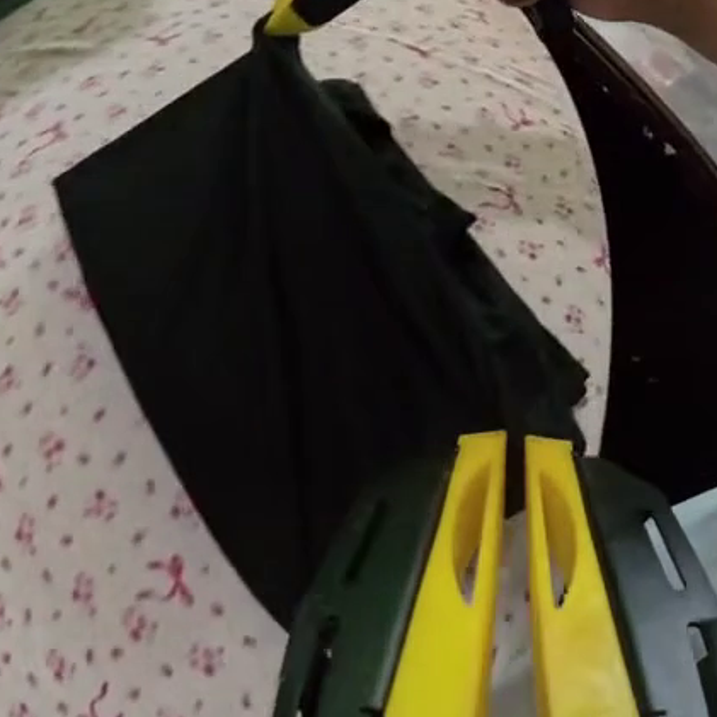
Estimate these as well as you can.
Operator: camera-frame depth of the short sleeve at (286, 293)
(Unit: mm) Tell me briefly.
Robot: The short sleeve at (286, 293) sits 271 mm from the camera.
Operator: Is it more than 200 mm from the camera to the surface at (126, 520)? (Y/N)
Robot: Y
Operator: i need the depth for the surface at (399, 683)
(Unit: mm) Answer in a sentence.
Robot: Looking through the camera, the surface at (399, 683) is about 61 mm away.
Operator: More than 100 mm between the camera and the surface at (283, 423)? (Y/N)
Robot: Y
